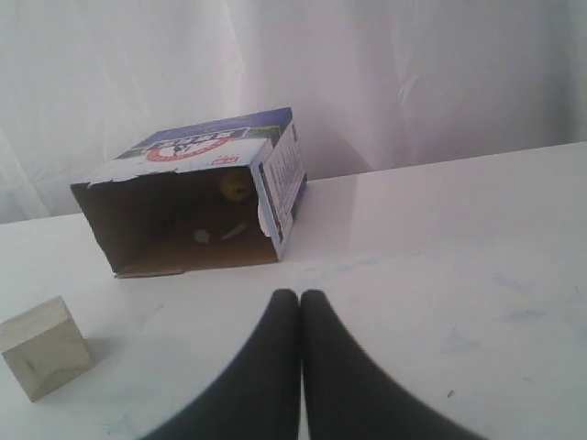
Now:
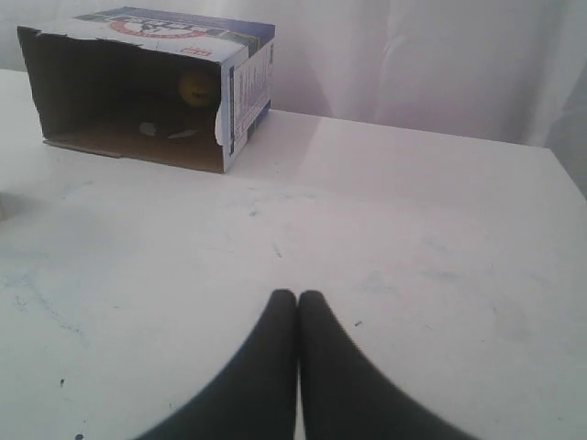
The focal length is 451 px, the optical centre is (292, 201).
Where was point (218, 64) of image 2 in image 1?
[247, 167]
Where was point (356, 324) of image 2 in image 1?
[448, 395]
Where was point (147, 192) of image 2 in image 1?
[213, 300]
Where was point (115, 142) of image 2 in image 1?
[175, 258]
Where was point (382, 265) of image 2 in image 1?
[459, 319]
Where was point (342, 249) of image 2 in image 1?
[414, 312]
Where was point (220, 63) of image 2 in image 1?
[248, 165]
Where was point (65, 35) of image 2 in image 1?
[111, 180]
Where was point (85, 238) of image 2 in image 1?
[167, 365]
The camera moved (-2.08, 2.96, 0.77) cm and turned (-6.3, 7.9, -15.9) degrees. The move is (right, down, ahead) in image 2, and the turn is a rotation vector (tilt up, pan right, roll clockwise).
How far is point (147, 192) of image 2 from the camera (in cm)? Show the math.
Same point in image 1: (213, 300)
Lens distortion: small
With the camera's turn undone = (213, 300) rotated by (6.3, -7.9, 15.9) degrees = (131, 218)
Shift in y = 218 − 192 = 26 px
Pixels from centre = 218 − 201 = 17 px
Depth = (focal length × move down − pixels from centre × move ahead) / shift = (451 × 2.96 − 17 × 0.77) / 26 = (1334.96 − 13.09) / 26 = 1321.87 / 26 = 50.8 cm
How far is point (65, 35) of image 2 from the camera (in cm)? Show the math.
Same point in image 1: (111, 180)
Lens distortion: small
With the camera's turn undone = (111, 180) rotated by (6.3, -7.9, 15.9) degrees = (52, 65)
Shift in y = 65 − 35 = 30 px
Pixels from centre = 65 − 201 = -136 px
Depth = (focal length × move down − pixels from centre × move ahead) / shift = (451 × 2.96 − (-136) × 0.77) / 30 = (1334.96 − (-104.72)) / 30 = 1439.68 / 30 = 48.0 cm
